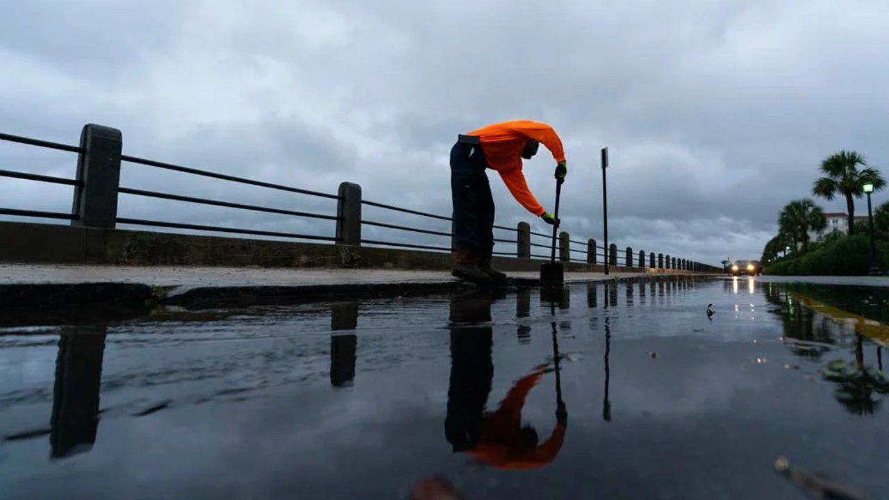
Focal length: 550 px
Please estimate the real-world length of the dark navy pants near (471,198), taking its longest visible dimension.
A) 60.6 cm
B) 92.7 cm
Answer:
B
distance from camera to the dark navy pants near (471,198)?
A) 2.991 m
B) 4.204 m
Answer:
B
